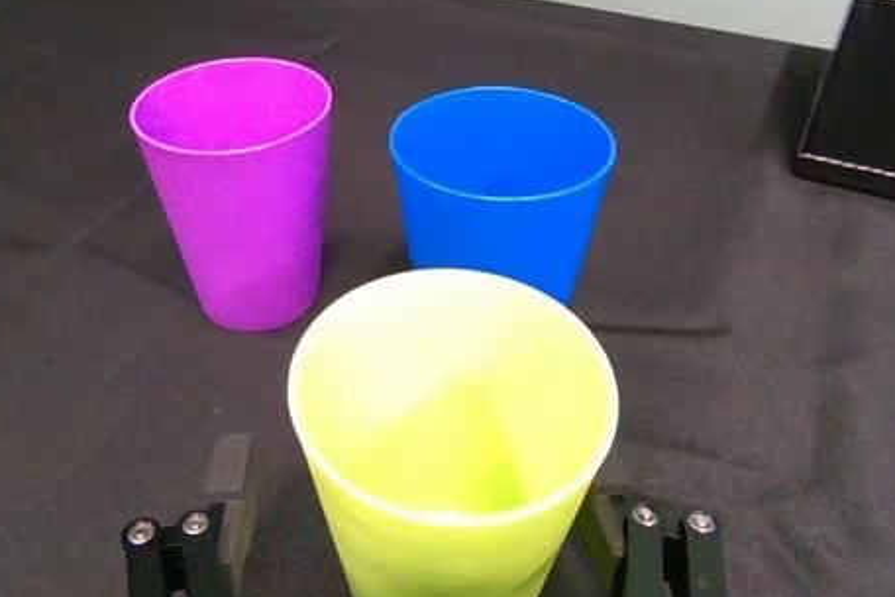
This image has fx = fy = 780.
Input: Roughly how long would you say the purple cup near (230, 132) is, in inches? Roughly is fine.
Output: 4 inches.
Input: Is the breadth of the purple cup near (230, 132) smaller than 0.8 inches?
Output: No.
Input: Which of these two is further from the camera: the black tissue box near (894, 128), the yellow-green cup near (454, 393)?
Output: The black tissue box.
